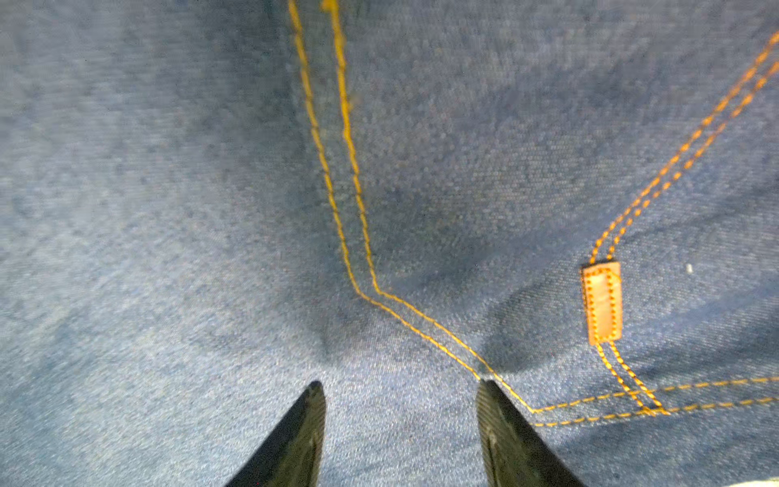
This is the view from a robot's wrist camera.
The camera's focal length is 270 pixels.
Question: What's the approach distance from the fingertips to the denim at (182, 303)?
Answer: 0.6 inches

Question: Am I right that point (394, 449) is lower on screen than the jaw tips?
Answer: Yes

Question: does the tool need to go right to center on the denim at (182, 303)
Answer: No

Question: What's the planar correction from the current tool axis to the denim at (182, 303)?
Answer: 3.1 inches to the left / 1.0 inches up

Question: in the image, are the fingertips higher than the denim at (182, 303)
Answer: No

